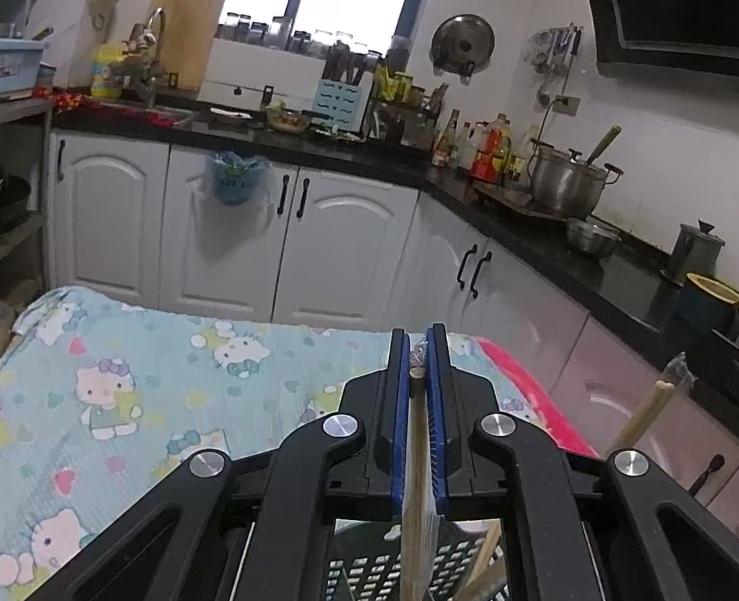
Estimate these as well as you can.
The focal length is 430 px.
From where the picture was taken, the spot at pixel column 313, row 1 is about 1549 millimetres away.
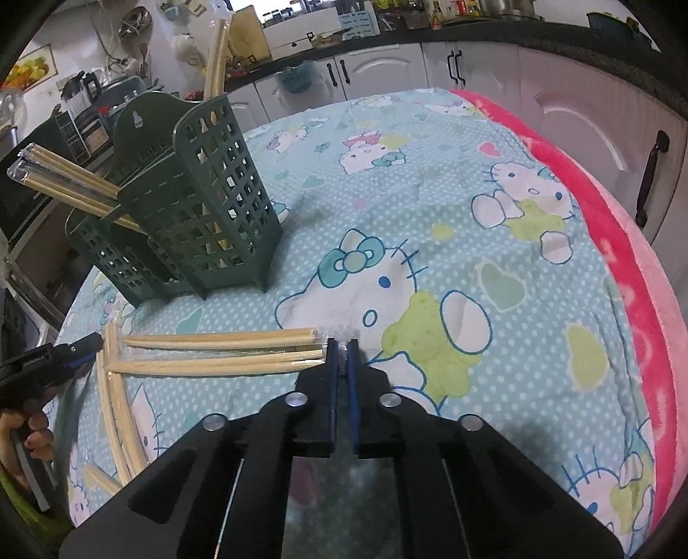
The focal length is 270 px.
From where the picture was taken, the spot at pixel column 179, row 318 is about 180 millimetres away.
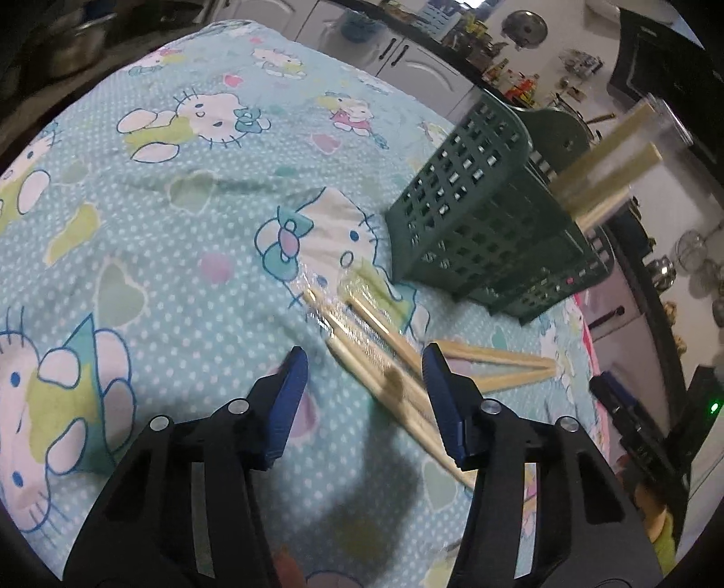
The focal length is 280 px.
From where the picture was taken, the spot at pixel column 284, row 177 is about 172 millimetres away.
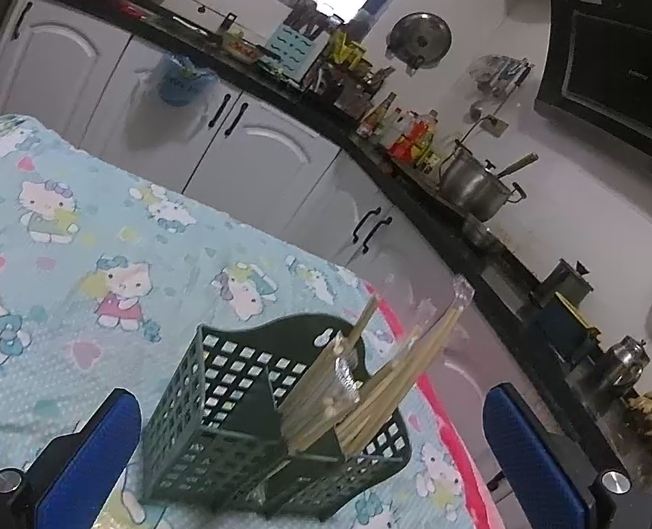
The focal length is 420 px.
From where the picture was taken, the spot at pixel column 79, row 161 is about 555 millimetres away.
